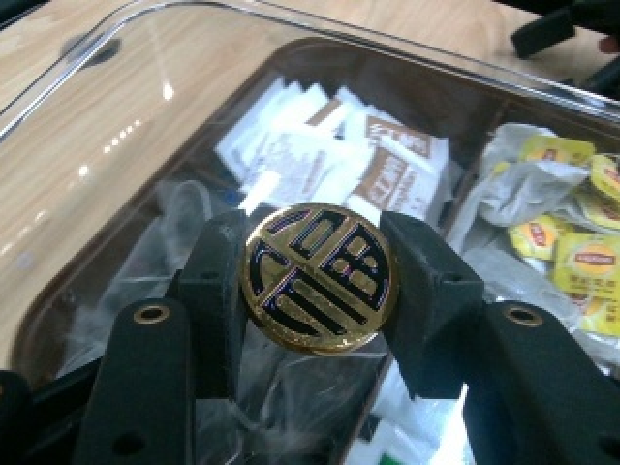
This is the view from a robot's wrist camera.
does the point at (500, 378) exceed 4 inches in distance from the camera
No
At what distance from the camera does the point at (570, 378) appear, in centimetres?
6.1
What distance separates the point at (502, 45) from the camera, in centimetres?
36.3
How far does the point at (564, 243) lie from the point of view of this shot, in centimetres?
20.8
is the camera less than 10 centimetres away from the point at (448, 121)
No
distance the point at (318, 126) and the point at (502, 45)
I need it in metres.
0.213
